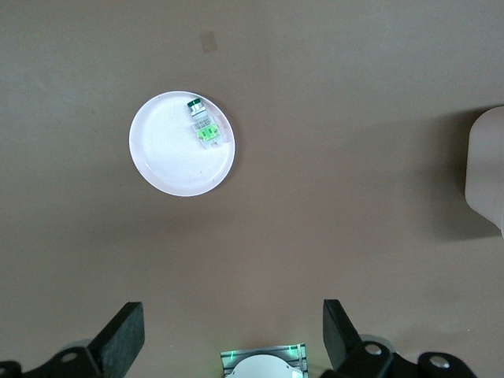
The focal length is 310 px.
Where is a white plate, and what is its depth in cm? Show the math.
Position in the image: (170, 157)
Endpoints: (129, 144), (234, 144)
Size in the image = 234 - 129 = 105 px
Actual size ≈ 18.5 cm
Distance from the camera = focal length × actual size / size in the image = 310 × 18.5 / 105 = 54.6 cm
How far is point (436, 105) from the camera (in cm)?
53.2
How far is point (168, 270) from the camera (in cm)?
63.3
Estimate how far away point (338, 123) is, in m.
0.54
